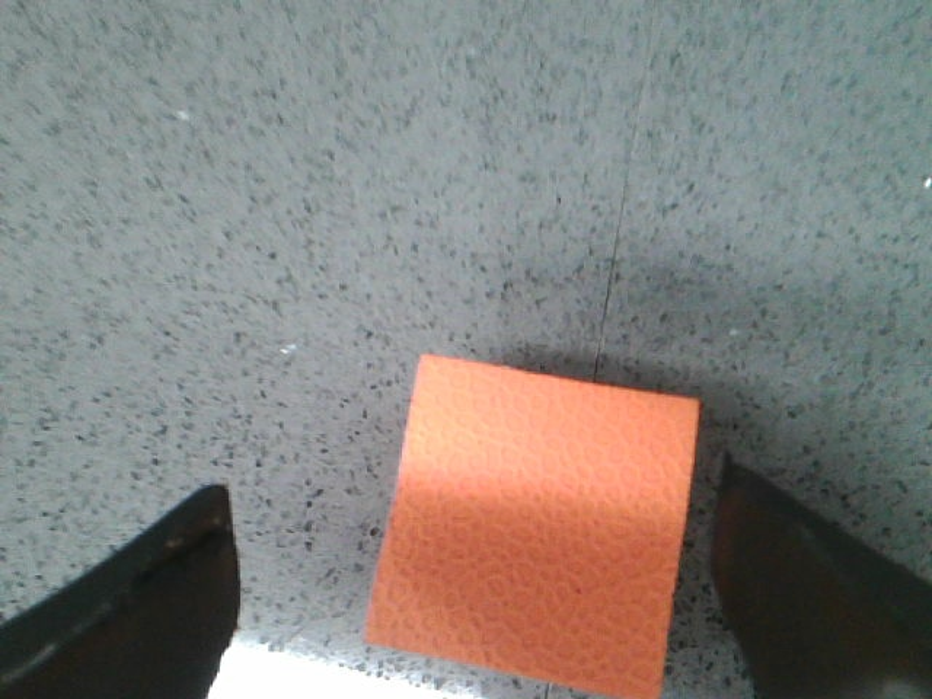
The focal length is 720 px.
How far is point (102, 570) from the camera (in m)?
0.088
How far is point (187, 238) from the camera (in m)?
0.238
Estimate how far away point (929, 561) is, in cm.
19.6
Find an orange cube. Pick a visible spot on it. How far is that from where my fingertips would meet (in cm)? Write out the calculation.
Where the fingertips would meet: pixel (479, 529), depth ≈ 11.7 cm
Orange cube: pixel (529, 564), depth ≈ 14.6 cm
Ahead = object depth - fingertip depth = 14.6 - 11.7 = 2.9 cm
Right of the fingertips ≈ 1.1 cm
Down from the fingertips ≈ 1.5 cm
Straight-line distance = √(ahead² + right² + down²) = √(2.9² + 1.1² + 1.5²) = 3.4 cm
